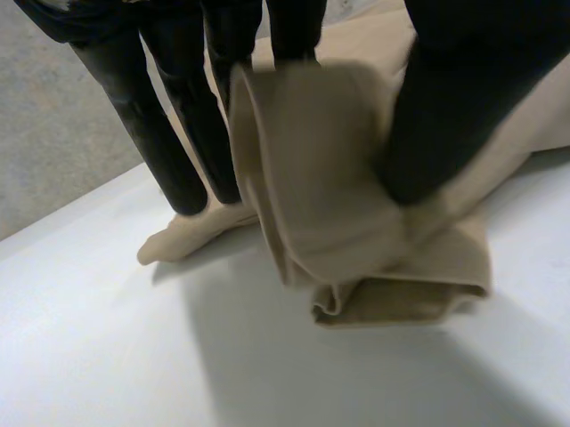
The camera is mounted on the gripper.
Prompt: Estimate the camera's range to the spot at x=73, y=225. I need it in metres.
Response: Somewhere near 0.51 metres.

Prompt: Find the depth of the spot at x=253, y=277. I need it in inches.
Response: Its depth is about 13 inches.

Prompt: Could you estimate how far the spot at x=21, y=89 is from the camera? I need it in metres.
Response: Depth: 0.51 metres.

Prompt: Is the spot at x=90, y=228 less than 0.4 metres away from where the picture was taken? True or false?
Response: False.

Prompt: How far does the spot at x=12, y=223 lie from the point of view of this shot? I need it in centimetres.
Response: 56 centimetres or so.

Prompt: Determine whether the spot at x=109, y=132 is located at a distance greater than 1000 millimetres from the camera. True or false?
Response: False.

